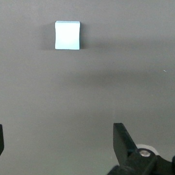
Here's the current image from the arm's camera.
Hand frame: the blue block at (68, 34)'s up/down offset from the tool axis?
[a] up 10.7 cm
[b] down 10.7 cm
[a]
Is the blue block at (68, 34) left or right of the gripper, and by how much (cm)?
Right 0.3 cm.
